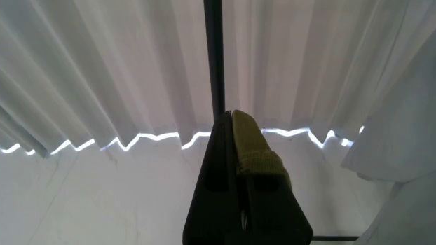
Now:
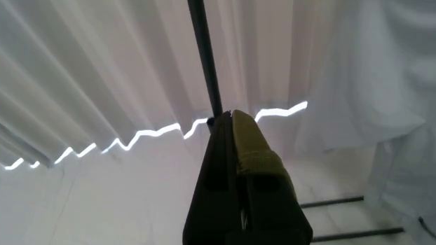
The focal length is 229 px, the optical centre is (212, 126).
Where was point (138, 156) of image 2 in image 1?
[135, 159]
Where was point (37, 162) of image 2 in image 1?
[33, 150]
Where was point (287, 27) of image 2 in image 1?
[301, 54]
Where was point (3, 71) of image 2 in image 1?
[14, 58]
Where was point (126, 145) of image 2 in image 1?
[125, 145]
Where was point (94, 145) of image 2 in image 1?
[92, 141]
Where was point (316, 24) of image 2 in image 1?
[330, 55]
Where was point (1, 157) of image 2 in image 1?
out of view
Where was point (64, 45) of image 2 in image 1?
[77, 41]
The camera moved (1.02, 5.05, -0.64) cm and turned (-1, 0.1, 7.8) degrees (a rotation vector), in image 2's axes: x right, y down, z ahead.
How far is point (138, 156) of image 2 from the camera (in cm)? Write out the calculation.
Same point in image 1: (135, 159)
Lens distortion: small
Without the rotation = (135, 159) rotated by (1, -0.1, -7.8) degrees = (140, 165)
Shift in y = 165 − 156 = 9 px, too small to triangulate
Estimated depth ≈ 138.6 cm
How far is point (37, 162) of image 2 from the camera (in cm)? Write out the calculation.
Same point in image 1: (33, 150)
Lens distortion: small
Without the rotation = (33, 150) rotated by (1, -0.1, -7.8) degrees = (37, 170)
Shift in y = 170 − 162 = 8 px, too small to triangulate
Estimated depth ≈ 147.4 cm
